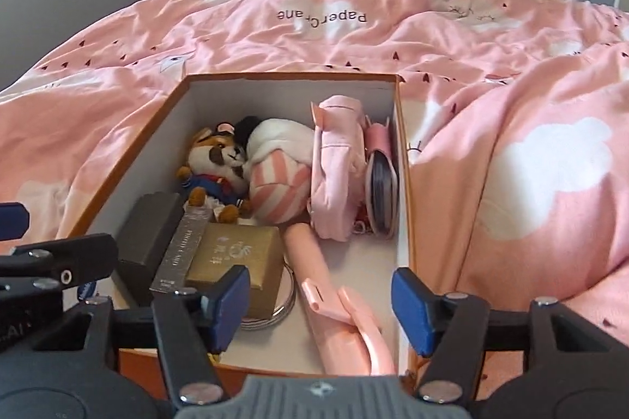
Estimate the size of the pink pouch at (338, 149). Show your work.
True size ≈ 12.8 cm
Edges: (337, 239), (339, 95)
Apparent size = √((339 - 337)² + (239 - 95)²) = 144 px
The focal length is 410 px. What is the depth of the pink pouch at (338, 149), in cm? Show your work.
Depth = focal length × true size / apparent size = 410 × 12.8 / 144 = 36.4 cm
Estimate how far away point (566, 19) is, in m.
0.815
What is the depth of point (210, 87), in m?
0.401
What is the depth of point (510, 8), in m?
0.828
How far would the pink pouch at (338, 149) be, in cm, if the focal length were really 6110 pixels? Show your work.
Depth = focal length × true size / apparent size = 6110 × 12.8 / 144 = 543.1 cm
